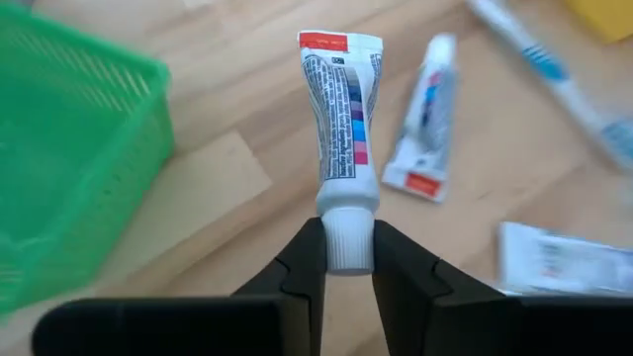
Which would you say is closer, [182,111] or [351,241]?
[351,241]

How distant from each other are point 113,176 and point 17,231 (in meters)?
0.084

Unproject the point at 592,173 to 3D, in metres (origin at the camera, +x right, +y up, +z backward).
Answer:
(0.167, 0.004, -0.193)

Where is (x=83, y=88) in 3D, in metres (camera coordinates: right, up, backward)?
(-0.124, 0.049, -0.167)

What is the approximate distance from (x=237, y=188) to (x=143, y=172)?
0.046 metres

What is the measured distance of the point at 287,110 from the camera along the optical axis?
19.1cm

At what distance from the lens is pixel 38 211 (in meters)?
0.158

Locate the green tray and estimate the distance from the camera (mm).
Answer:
(59, 157), 169 mm

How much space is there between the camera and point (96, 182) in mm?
111

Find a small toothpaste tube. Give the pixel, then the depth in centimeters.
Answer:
[340,125], 10.6 centimeters

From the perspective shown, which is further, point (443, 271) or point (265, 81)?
point (265, 81)

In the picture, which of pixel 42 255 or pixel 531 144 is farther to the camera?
pixel 531 144

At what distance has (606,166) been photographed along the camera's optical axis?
7.69 inches

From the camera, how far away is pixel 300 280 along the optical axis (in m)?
0.066

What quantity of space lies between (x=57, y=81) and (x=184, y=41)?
73 millimetres

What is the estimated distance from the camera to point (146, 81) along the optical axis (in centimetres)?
13.9

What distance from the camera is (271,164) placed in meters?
0.179

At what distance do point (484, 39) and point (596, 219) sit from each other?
0.443ft

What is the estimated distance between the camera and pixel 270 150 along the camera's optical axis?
0.594ft
